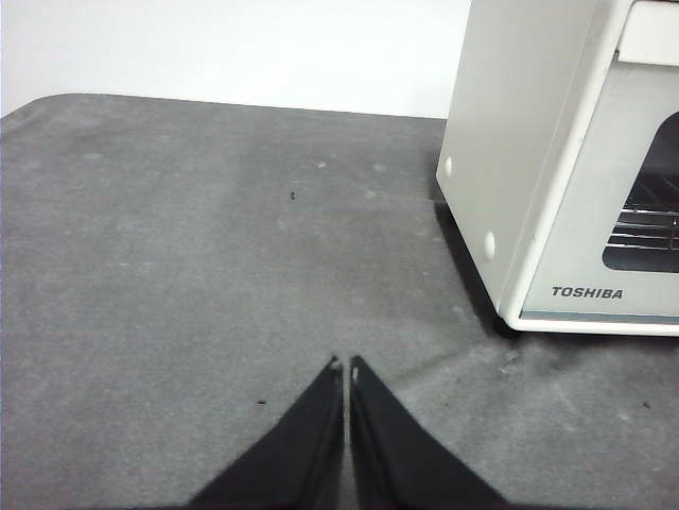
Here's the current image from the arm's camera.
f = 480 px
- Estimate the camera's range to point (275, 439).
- 0.081 m
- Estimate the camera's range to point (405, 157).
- 0.559 m
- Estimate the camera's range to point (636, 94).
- 0.206 m
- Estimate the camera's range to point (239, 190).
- 0.454 m
